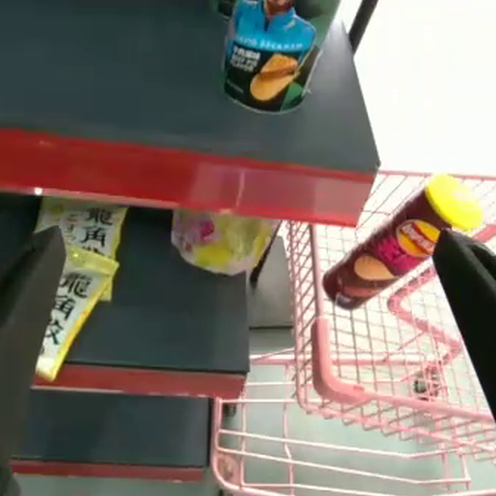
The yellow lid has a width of sixty-five millimetres.
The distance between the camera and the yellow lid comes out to four hundred eighty-five millimetres.
